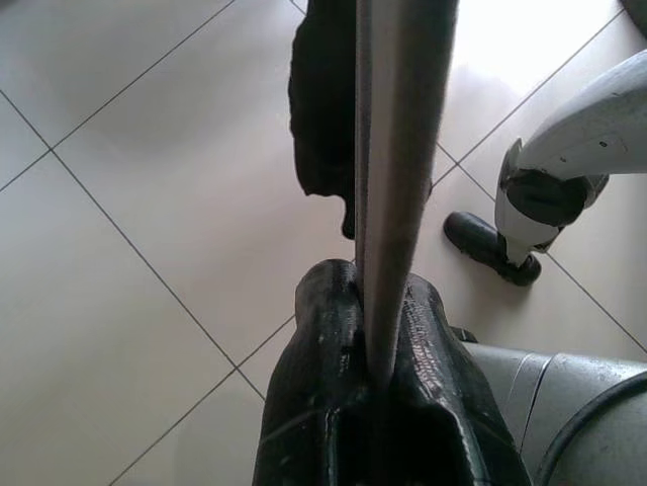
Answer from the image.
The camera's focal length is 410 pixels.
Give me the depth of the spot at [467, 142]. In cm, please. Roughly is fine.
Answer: 81 cm.
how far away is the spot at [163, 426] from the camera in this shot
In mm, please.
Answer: 728 mm.
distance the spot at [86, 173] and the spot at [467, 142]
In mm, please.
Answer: 756 mm.
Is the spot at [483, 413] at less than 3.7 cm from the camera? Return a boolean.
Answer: False
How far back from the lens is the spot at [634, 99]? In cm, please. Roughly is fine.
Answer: 28 cm.
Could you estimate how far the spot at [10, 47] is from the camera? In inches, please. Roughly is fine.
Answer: 33 in.
